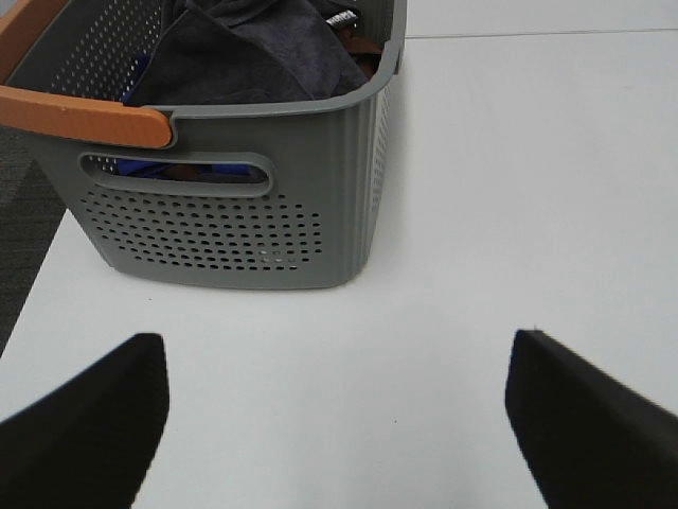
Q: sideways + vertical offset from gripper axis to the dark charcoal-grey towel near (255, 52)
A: left: 6.6 centimeters, up: 5.6 centimeters
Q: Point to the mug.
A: I don't see any mug in this image.
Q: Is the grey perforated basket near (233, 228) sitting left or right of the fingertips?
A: left
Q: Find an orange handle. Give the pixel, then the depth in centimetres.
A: (84, 116), 29.1 centimeters
